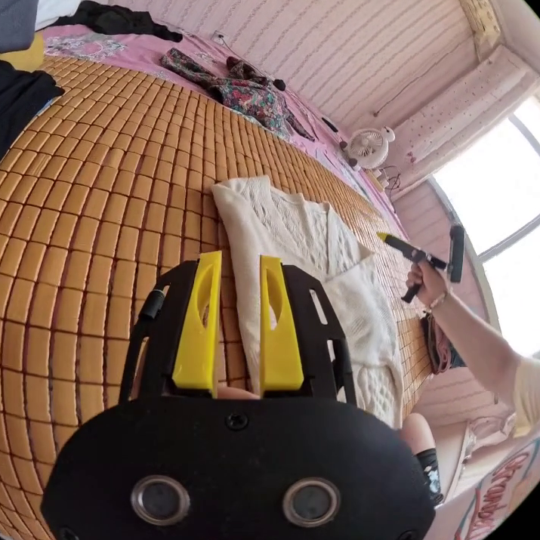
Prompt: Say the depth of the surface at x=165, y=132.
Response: around 336 millimeters

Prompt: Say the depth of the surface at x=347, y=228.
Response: around 672 millimeters

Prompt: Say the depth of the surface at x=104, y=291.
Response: around 190 millimeters

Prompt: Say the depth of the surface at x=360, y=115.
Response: around 1867 millimeters

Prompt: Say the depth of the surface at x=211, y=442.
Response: around 42 millimeters

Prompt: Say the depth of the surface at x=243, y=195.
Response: around 381 millimeters

